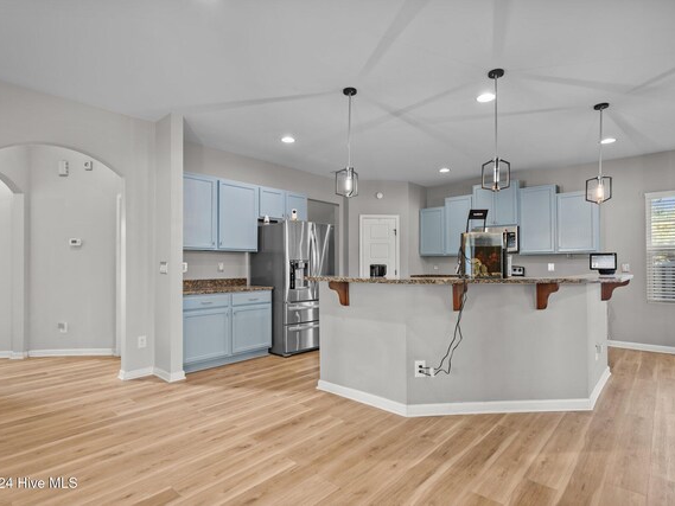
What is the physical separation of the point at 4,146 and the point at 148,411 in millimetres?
2486

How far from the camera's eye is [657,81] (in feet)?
9.90

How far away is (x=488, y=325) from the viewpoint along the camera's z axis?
2902 millimetres

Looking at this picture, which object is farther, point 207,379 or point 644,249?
point 644,249

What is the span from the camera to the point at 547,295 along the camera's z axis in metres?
2.83

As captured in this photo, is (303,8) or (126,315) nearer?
(303,8)

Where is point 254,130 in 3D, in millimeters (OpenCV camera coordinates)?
(-929, -1373, 4335)

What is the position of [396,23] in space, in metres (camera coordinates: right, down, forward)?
(0.37, -1.41, 2.34)

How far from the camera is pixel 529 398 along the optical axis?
2.92 meters

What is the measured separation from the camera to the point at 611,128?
4087mm

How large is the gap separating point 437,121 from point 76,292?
4.89 m

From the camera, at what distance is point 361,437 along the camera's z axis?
8.32 ft

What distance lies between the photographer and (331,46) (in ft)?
8.63

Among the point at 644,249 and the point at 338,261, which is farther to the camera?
the point at 338,261

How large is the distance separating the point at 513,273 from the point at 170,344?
15.5ft

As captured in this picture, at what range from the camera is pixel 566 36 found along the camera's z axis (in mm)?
2427

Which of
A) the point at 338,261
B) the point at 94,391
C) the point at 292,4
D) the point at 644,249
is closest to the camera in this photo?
the point at 292,4

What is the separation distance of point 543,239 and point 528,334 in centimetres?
310

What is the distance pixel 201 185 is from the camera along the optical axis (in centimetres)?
457

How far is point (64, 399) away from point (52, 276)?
2.26 metres

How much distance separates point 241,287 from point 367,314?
7.25 ft

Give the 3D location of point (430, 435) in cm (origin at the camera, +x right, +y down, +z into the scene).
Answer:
(62, 122, 254)

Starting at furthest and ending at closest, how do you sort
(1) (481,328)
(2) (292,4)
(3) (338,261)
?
1. (3) (338,261)
2. (1) (481,328)
3. (2) (292,4)
